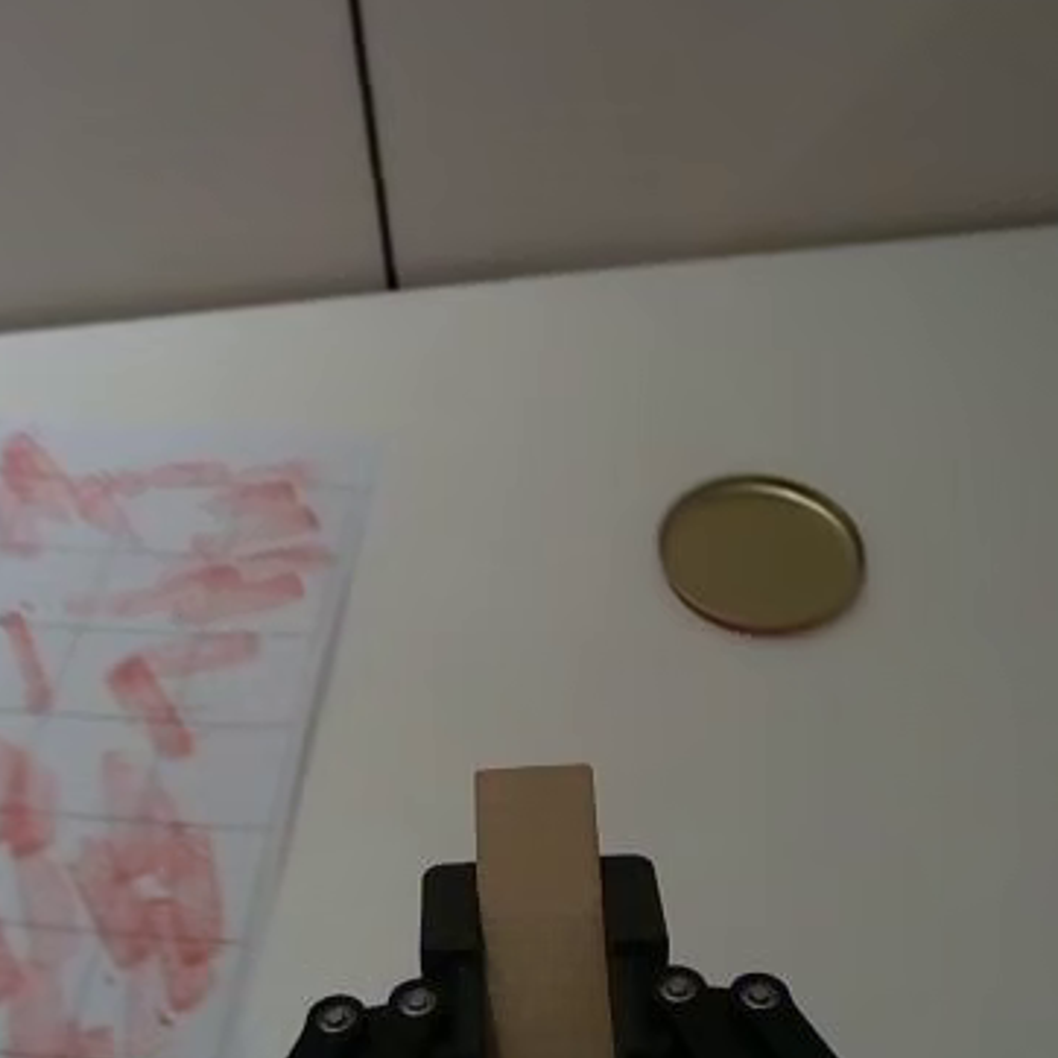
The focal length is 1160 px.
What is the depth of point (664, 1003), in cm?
14.3
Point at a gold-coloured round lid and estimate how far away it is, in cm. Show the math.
Location: (761, 553)
Edges: (661, 555), (863, 555)
Apparent size = 863 − 661 = 202 px
True size ≈ 6.4 cm
Depth = focal length × true size / apparent size = 1160 × 6.4 / 202 = 36.8 cm
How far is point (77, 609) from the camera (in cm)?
36.2
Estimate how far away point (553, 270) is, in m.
0.472
